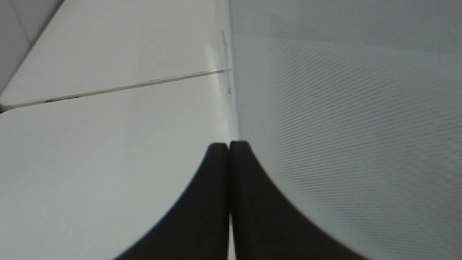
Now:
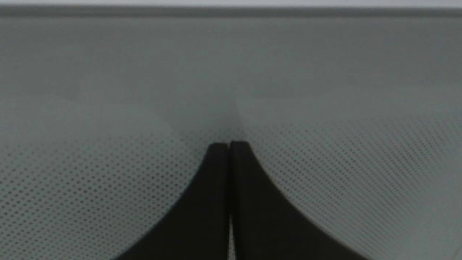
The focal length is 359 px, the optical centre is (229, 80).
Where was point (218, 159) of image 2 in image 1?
on the gripper
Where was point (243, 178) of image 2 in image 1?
on the gripper
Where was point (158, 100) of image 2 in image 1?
out of view
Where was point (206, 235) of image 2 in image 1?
on the gripper
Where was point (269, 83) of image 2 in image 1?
out of view
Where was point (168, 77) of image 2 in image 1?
out of view
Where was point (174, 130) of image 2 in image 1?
out of view
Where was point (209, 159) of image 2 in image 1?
on the gripper
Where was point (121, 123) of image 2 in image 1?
out of view
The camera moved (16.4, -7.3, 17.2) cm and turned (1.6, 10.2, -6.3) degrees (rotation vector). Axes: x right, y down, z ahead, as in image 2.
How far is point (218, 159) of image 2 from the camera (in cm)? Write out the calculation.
In image 1: it moves with the camera, so can't triangulate
Depth by eye: about 10.3 cm
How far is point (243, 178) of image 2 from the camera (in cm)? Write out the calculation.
In image 1: it moves with the camera, so can't triangulate
Depth by eye: about 9.2 cm
